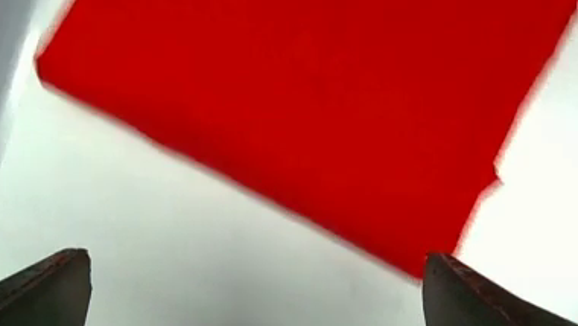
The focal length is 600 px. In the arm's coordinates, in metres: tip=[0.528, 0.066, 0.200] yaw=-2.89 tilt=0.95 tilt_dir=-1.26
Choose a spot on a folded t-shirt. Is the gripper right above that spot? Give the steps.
Folded t-shirt: pixel (332, 40)
Spot straight below the gripper: (299, 249)
Error right in the image: about 0.019 m
Error up in the image: about 0.116 m
Image right, in the arm's axes = (cos(yaw), sin(yaw)) = (cos(-2.89), sin(-2.89)) = (-0.969, -0.249)
Image up, in the arm's axes = (-sin(yaw), cos(yaw)) = (0.249, -0.969)
Move = error right * image right + error up * image up = 0.019 * (-0.969, -0.249) + 0.116 * (0.249, -0.969) = (0.010, -0.117) m
New position = tip + move = (0.528, 0.066) + (0.010, -0.117) = (0.538, -0.051) m
Distance to move = sqrt(0.010^2 + (-0.117)^2) = 0.117 m
Lined up (within 0.02 m)? 0.117 >= 0.02, so no
